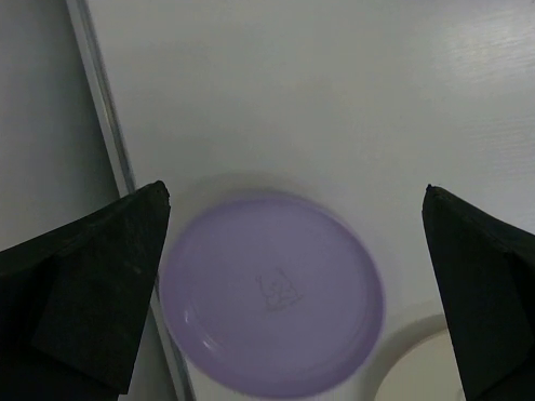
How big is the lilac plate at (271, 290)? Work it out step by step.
Real size: about 19.3 cm
Edges: (184, 233), (362, 363)
Apparent size = sqrt((362 - 184)^2 + (363 - 233)^2) = 220 px
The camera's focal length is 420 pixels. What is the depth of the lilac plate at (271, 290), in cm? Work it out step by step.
Distance from the camera = focal length * real size / apparent size = 420 * 19.3 / 220 = 36.8 cm
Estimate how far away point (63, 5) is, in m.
0.37
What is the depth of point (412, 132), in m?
0.35
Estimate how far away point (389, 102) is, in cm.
34.3
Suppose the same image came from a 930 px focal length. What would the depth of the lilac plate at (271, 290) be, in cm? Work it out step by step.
Distance from the camera = focal length * real size / apparent size = 930 * 19.3 / 220 = 81.6 cm
